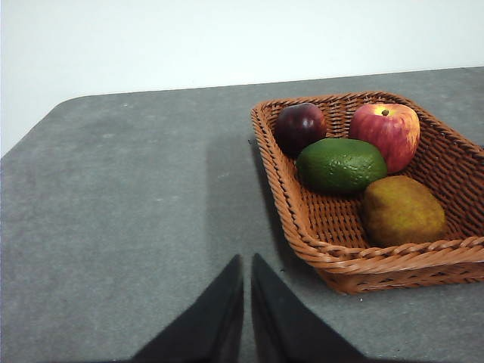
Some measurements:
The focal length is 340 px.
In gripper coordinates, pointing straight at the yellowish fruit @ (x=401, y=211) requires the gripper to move down.
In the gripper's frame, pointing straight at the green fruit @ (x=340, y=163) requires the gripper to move down.
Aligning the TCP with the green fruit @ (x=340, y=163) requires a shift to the right.
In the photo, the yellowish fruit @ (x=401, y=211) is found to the right of the gripper.
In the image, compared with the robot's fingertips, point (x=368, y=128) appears higher.
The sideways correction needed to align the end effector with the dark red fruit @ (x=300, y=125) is 2.3 inches right.
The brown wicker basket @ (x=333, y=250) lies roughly 3.9 inches from the fingertips.
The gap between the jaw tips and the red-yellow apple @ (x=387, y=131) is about 10.4 inches.
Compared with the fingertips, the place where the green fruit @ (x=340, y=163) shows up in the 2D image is higher.
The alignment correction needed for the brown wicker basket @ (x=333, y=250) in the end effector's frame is 2.0 inches right and 1.6 inches down.
